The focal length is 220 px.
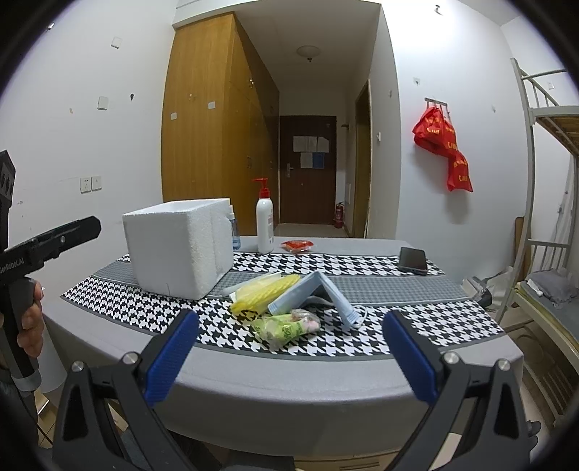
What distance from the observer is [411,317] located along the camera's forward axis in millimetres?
312

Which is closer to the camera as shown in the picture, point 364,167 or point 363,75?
point 363,75

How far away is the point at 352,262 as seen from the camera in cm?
53.6

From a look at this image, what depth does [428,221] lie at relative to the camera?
4.481ft

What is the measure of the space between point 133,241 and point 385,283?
511 millimetres

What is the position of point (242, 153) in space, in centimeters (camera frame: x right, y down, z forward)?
(-45.2, -89.9, 196.8)

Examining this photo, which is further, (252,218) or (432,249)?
(252,218)

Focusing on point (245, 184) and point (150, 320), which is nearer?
point (150, 320)

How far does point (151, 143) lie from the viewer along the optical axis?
4.503 feet

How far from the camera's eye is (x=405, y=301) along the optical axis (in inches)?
14.05

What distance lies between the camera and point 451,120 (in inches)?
43.30

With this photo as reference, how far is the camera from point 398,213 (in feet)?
4.537

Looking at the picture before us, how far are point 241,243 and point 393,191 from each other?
1.261 meters

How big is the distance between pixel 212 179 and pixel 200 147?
0.929ft

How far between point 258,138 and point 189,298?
247.5cm

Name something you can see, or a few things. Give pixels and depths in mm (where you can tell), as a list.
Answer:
- white foam box [177,246]: 336 mm
- light blue folded pouch [298,293]: 306 mm
- table [325,383]: 211 mm
- green packet [286,325]: 266 mm
- yellow mesh sleeve [266,289]
- houndstooth cloth [417,323]

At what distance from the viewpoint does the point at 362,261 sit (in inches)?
21.32

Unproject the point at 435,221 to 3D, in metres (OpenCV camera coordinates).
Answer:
(1.058, -0.180, 1.358)
